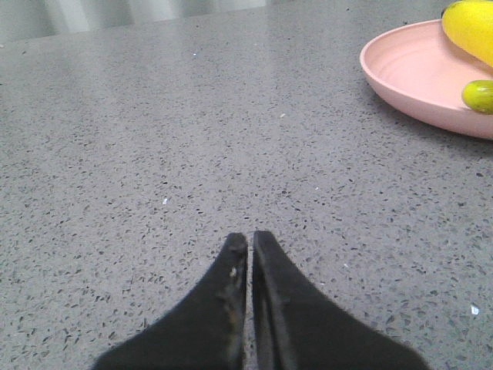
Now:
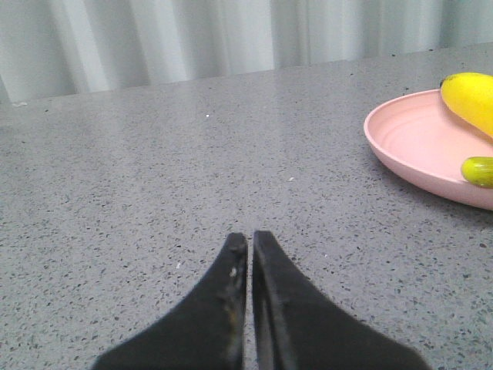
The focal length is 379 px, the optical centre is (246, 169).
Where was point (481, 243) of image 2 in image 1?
[477, 173]
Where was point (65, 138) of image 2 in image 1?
[43, 79]
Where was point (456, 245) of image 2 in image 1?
[452, 175]
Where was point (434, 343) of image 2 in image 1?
[426, 268]
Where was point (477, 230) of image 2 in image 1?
[475, 160]
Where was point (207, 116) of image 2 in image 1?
[194, 54]
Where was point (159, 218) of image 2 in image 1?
[144, 156]
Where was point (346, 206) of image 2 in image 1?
[339, 141]
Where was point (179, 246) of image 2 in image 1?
[165, 182]
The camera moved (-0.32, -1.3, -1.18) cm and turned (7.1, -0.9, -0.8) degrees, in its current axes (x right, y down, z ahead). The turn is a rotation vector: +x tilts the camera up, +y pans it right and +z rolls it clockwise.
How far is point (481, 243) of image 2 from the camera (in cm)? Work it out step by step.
In image 1: (477, 173)
Lens distortion: small
Without the rotation = (477, 173) rotated by (-7.1, 0.9, 0.8) degrees = (487, 224)
Disparity in y = 224 − 243 = -19 px
Pixels from centre = 224 − 169 = 55 px
Depth = (focal length × move down − pixels from centre × move ahead) / disparity = (379 × (-1.3) − 55 × (-1.18)) / (-19) = (-492.7 − (-64.9)) / (-19) = -427.8 / (-19) = 22.5 cm
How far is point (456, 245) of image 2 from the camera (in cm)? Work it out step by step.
In image 1: (452, 175)
Lens distortion: small
Without the rotation = (452, 175) rotated by (-7.1, 0.9, 0.8) degrees = (462, 226)
Disparity in y = 226 − 245 = -19 px
Pixels from centre = 226 − 169 = 57 px
Depth = (focal length × move down − pixels from centre × move ahead) / disparity = (379 × (-1.3) − 57 × (-1.18)) / (-19) = (-492.7 − (-67.26)) / (-19) = -425.44 / (-19) = 22.4 cm
